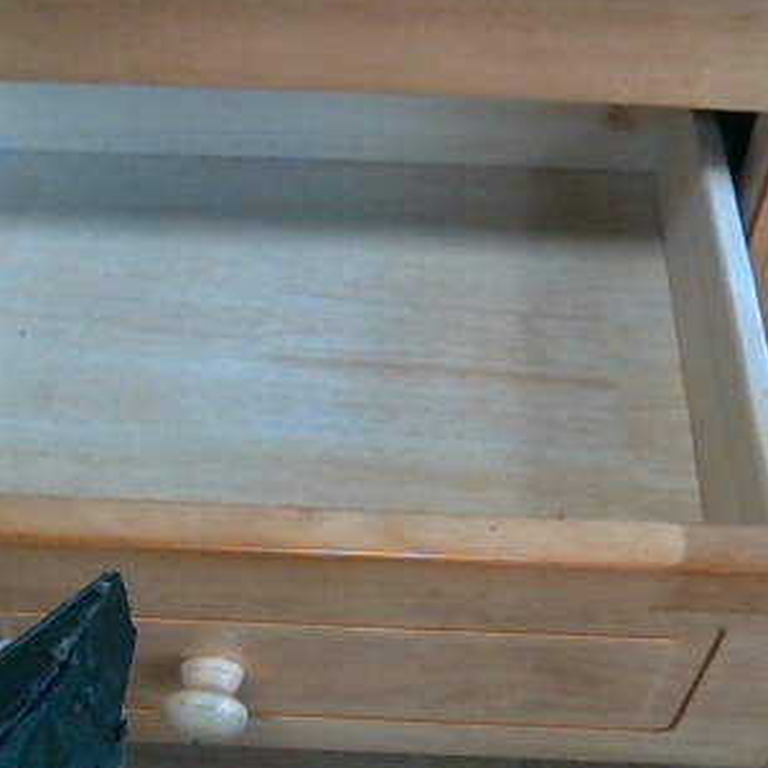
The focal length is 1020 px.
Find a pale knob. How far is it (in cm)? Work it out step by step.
Location: (204, 713)
Edge pixels: (198, 656), (208, 742)
Size in the image = sqrt((208 - 198)^2 + (742 - 656)^2) = 87 px
True size ≈ 2.4 cm
Depth = focal length * true size / size in the image = 1020 * 2.4 / 87 = 28.1 cm
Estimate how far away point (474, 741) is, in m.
0.338
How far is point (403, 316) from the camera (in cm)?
43.9
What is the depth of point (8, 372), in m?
0.418
